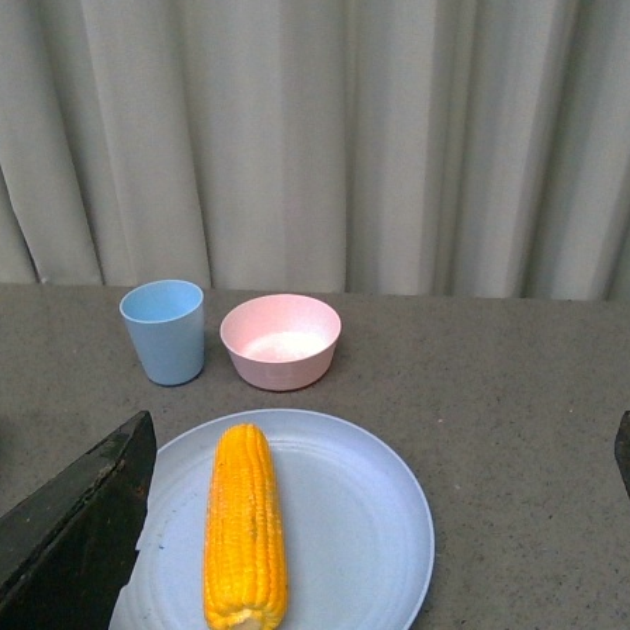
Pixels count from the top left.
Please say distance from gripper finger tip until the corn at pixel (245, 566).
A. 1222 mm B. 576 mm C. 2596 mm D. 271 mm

D

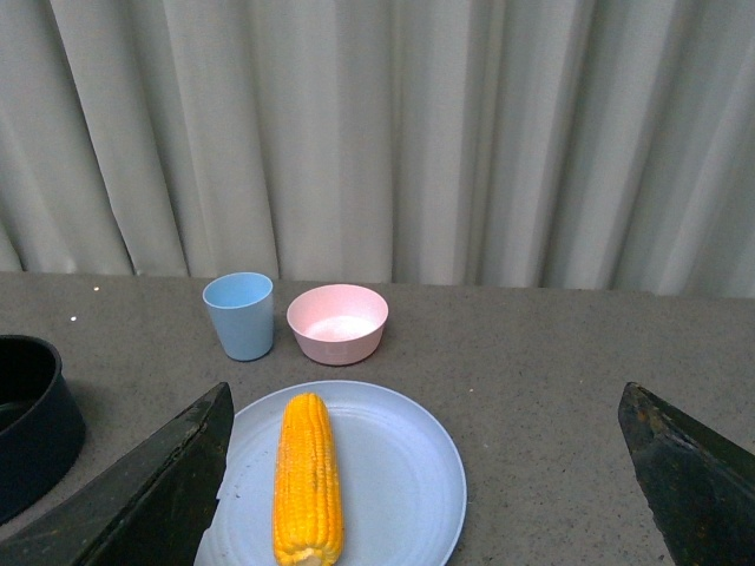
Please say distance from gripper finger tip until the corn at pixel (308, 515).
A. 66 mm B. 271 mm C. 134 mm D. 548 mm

B

